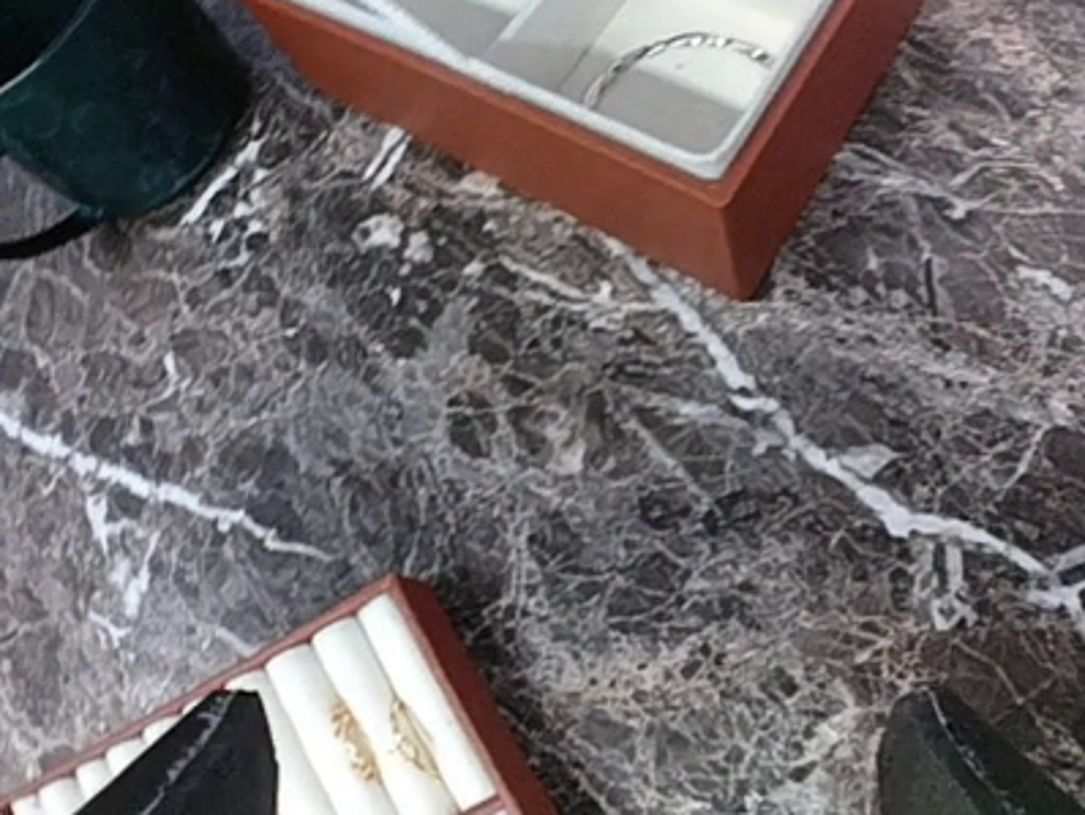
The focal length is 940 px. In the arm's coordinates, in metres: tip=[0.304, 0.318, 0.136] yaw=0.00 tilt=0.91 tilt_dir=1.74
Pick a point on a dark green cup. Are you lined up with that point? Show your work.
Dark green cup: at (83, 66)
Where the gripper would land if lowered vertically: (697, 714)
Gap right in the image ≈ -0.160 m
Gap up in the image ≈ 0.167 m
Image right, in the arm's axes = (cos(yaw), sin(yaw)) = (cos(0.00), sin(0.00)) = (1.000, 0.000)
Image up, in the arm's axes = (-sin(yaw), cos(yaw)) = (0.000, 1.000)
Move = gap right × image right + gap up × image up = -0.160 × (1.000, 0.000) + 0.167 × (0.000, 1.000) = (-0.160, 0.167) m
Target = tip + move = (0.304, 0.318) + (-0.160, 0.167) = (0.144, 0.485) m
Distance to move = √((-0.160)² + 0.167²) = 0.231 m
Lined up (within 0.02 m)? 0.231 ≥ 0.02, so no
